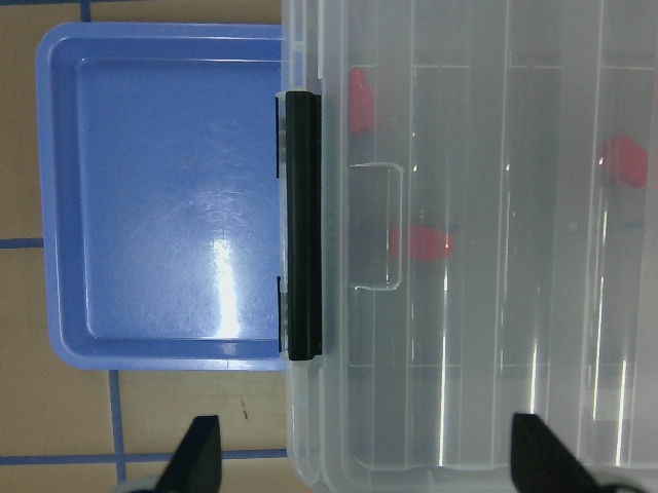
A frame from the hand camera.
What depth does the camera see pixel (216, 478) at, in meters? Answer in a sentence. Looking through the camera, pixel (216, 478) is about 0.141 m away.
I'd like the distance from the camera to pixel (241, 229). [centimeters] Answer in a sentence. The distance between the lens and pixel (241, 229) is 48.7 cm.
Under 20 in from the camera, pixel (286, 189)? yes
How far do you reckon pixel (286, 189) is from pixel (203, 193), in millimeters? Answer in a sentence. Between pixel (286, 189) and pixel (203, 193), the distance is 194 mm.
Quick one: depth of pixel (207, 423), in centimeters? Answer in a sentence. From the lens, pixel (207, 423) is about 13.6 cm away.
